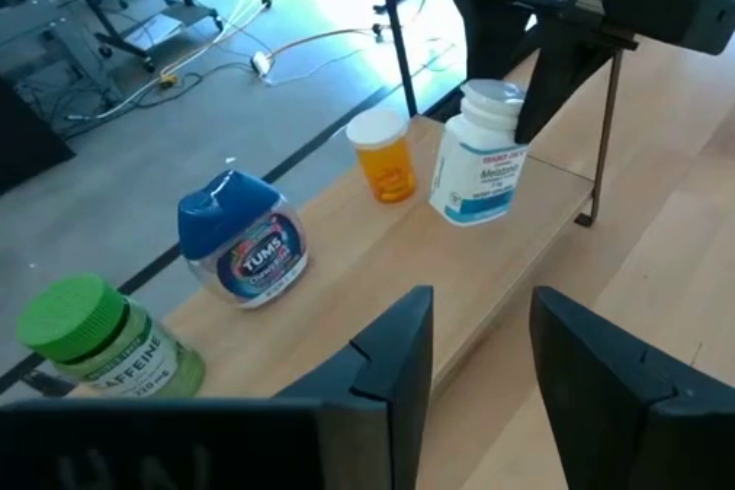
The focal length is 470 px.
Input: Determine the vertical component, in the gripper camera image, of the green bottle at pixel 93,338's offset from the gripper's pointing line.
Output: I'd say 6.8 cm down.
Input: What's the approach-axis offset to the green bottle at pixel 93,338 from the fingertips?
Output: I'd say 9.4 cm.
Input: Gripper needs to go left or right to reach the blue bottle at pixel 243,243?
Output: I'd say left.
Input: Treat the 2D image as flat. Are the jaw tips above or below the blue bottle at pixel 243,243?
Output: In the 2D image, the jaw tips are below the blue bottle at pixel 243,243.
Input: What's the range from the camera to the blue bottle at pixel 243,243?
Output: Roughly 27.2 cm from the viewpoint.
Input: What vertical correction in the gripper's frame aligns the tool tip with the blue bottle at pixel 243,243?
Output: Shift 4.4 cm down.
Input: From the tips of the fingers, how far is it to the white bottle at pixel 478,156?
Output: I estimate 17.7 cm.
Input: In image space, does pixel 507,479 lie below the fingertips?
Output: Yes.
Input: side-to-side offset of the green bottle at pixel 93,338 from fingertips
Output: 17.4 cm to the left or so.
